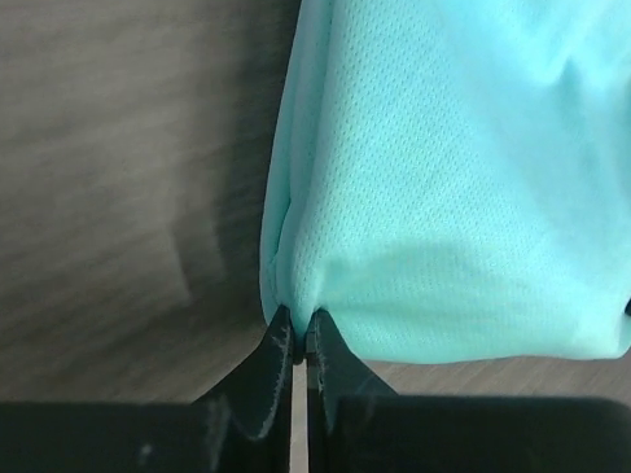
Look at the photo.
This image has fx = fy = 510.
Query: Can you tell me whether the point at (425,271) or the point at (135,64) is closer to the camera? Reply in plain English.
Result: That's the point at (135,64).
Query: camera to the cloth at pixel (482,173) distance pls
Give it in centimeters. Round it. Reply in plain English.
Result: Close to 15 centimeters.
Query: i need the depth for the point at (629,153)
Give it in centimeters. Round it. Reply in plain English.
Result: Approximately 22 centimeters.
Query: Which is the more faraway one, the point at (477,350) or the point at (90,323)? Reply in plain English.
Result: Farther: the point at (477,350)
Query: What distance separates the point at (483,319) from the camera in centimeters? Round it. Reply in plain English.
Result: Looks like 17 centimeters.
